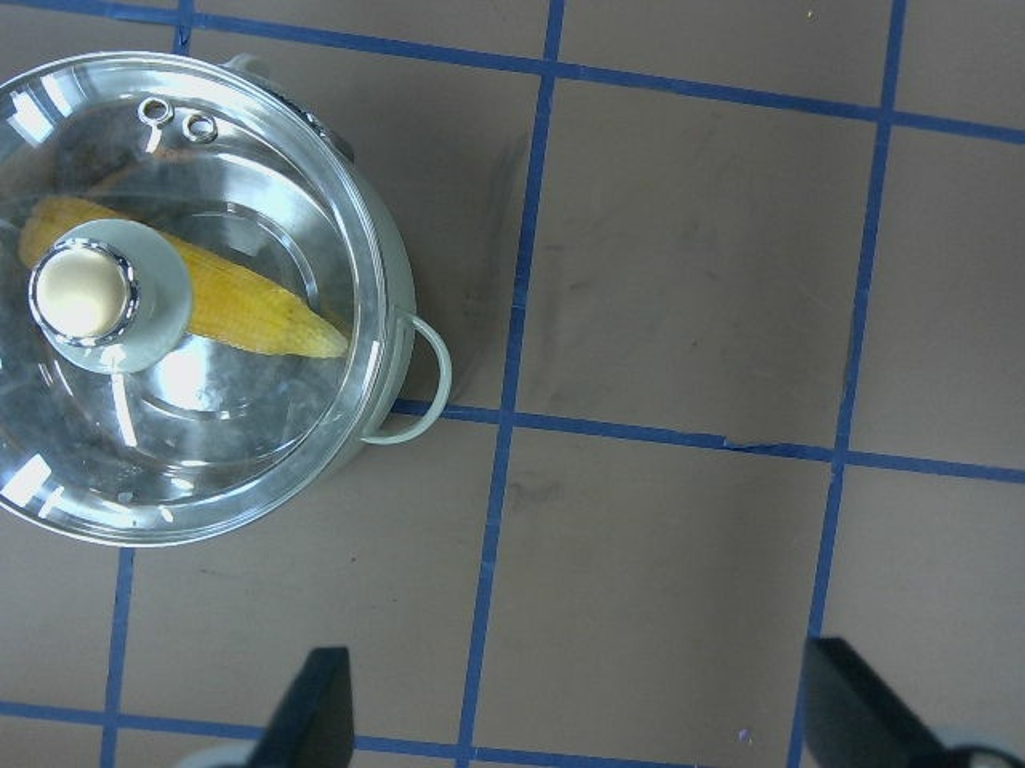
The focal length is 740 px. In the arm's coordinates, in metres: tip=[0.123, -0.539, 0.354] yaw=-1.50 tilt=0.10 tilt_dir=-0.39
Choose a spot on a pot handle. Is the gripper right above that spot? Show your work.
Pot handle: at (418, 324)
Spot straight below the gripper: (512, 468)
Offset right in the picture: about -0.052 m
Offset up in the picture: about 0.092 m
Picture right, in the arm's axes = (cos(yaw), sin(yaw)) = (cos(-1.50), sin(-1.50)) = (0.071, -0.997)
Picture up, in the arm's axes = (-sin(yaw), cos(yaw)) = (0.997, 0.071)
Move = offset right * picture right + offset up * picture up = -0.052 * (0.071, -0.997) + 0.092 * (0.997, 0.071) = (0.088, 0.058) m
Goal = tip + move = (0.123, -0.539) + (0.088, 0.058) = (0.211, -0.481) m
Distance to move = sqrt(0.088^2 + 0.058^2) = 0.105 m
Lined up (within 0.02 m)? 0.105 >= 0.02, so no
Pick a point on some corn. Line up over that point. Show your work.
Corn: at (244, 311)
Spot straight below the gripper: (512, 468)
Offset right in the picture: about -0.149 m
Offset up in the picture: about 0.103 m
Picture right, in the arm's axes = (cos(yaw), sin(yaw)) = (cos(-1.50), sin(-1.50)) = (0.071, -0.997)
Picture up, in the arm's axes = (-sin(yaw), cos(yaw)) = (0.997, 0.071)
Move = offset right * picture right + offset up * picture up = -0.149 * (0.071, -0.997) + 0.103 * (0.997, 0.071) = (0.092, 0.156) m
Goal = tip + move = (0.123, -0.539) + (0.092, 0.156) = (0.215, -0.383) m
Distance to move = sqrt(0.092^2 + 0.156^2) = 0.181 m
Lined up before the move (within 0.02 m)? 0.181 >= 0.02, so no
